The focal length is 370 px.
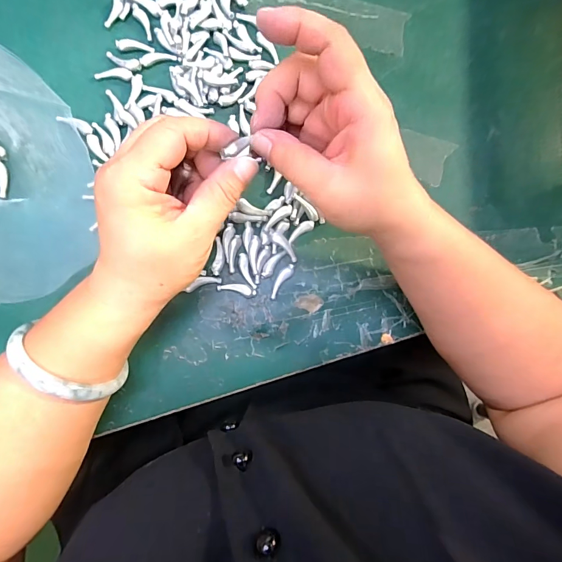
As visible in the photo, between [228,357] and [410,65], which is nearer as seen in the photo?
[228,357]

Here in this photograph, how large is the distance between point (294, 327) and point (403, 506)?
0.470ft

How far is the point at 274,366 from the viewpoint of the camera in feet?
0.93

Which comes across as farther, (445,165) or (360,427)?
(445,165)

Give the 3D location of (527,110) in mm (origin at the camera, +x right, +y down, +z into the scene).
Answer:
(220, -153, 329)

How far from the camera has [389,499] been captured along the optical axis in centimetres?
17.6

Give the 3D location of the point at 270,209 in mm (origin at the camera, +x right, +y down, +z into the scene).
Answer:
(-8, -57, 291)

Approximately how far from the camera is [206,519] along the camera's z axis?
17.8 centimetres

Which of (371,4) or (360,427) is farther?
(371,4)

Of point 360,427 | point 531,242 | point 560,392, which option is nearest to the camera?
point 360,427

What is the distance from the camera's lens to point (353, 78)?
0.580ft

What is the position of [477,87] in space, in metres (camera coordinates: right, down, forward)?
(0.175, -0.173, 0.328)

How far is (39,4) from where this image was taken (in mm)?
300

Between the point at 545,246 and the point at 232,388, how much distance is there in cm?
29.2

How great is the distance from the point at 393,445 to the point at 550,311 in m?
0.15

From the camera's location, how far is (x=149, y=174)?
7.12 inches

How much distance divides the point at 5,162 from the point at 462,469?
368 millimetres

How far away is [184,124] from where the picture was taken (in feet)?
0.61

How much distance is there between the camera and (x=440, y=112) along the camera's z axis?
0.32 meters

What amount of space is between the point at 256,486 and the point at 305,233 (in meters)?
0.18

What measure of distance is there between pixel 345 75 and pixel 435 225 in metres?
0.10

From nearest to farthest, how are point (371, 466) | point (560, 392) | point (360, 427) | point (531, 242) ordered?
point (371, 466), point (360, 427), point (560, 392), point (531, 242)

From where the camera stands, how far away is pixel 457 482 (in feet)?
0.59
